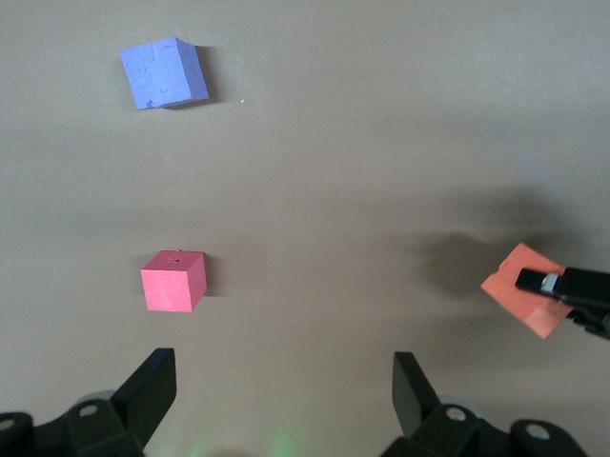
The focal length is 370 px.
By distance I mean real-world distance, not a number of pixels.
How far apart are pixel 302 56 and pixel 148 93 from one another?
172 mm

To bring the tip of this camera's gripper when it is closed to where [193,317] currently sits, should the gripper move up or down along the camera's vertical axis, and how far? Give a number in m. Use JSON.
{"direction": "down", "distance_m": 0.063}

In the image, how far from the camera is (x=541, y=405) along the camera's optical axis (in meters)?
0.557

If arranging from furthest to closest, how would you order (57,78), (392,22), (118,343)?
(118,343)
(57,78)
(392,22)

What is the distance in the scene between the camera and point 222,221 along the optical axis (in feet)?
1.601

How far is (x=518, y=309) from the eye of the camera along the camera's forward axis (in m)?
0.361

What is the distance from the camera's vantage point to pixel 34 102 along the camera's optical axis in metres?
0.450

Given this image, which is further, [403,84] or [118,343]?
[118,343]

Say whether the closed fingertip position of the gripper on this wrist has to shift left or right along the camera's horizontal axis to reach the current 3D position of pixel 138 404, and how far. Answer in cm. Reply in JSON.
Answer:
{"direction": "left", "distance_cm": 4.5}

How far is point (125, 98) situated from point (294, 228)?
0.260 metres

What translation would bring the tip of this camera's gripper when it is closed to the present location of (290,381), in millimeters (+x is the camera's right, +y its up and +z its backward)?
(-17, -169, -408)

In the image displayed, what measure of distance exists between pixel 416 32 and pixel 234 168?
0.258m

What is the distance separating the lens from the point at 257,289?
520mm

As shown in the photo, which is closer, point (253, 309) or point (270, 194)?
point (270, 194)

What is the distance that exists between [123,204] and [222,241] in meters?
0.140

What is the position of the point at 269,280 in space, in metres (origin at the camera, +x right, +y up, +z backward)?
(-0.054, -0.067, -0.514)

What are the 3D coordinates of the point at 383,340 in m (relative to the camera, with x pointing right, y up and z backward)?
(0.110, -0.157, -0.535)

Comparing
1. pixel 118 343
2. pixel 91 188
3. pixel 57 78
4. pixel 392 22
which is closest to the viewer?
pixel 392 22

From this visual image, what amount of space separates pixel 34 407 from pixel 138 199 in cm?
44.6

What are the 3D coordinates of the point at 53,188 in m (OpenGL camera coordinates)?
(-0.339, 0.058, -0.488)

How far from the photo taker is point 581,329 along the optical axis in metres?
0.509

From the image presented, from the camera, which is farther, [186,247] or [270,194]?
[186,247]

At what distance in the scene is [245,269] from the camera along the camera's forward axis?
0.511 m

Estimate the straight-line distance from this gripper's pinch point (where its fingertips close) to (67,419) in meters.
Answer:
0.085

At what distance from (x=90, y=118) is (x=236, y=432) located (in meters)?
0.528

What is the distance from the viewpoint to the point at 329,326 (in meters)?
0.533

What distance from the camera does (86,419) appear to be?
10.2cm
